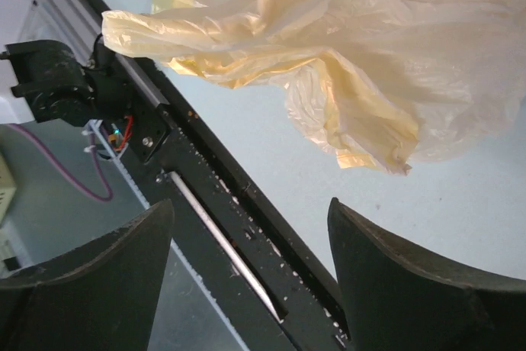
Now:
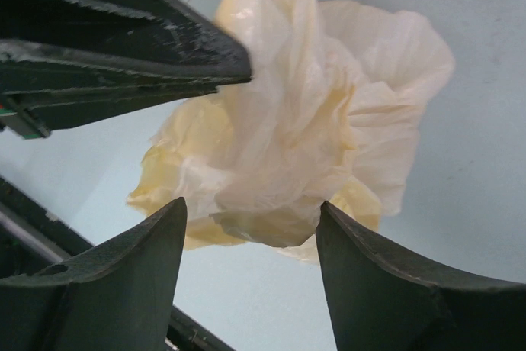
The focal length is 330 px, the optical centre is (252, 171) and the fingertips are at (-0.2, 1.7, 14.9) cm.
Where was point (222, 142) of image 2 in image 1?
out of view
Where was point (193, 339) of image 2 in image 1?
[246, 189]
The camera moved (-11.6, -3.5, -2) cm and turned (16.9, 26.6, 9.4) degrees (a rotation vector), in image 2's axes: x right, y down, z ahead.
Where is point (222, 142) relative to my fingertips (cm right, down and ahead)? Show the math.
Same point in image 1: out of view, so can't triangulate
Estimated depth ≈ 13.9 cm
Right of the camera = (x - centre x) · depth / focal length = (222 - 252) · 13.9 / 330 = -1.3 cm
Down from the camera = (y - centre y) · depth / focal length = (142 - 171) · 13.9 / 330 = -1.2 cm
From the fingertips = (right, down, depth) - fingertips = (-1.3, -1.2, 13.9) - (-0.2, 1.7, 14.9) = (-1.1, -2.9, -1.0) cm
Between the fingers? no
